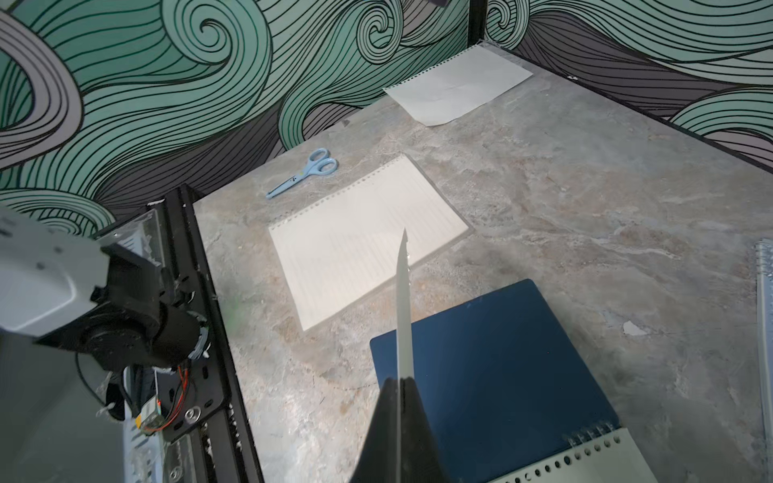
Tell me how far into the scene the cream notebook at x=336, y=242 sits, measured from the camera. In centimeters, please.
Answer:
It's roughly 40.4 cm from the lens.
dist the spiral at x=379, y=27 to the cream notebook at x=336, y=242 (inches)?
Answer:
Best guess: 17.0 in.
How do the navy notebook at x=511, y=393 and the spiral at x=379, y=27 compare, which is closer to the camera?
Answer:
The navy notebook is the nearer one.
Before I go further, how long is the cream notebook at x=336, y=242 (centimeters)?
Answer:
close to 25.6 cm
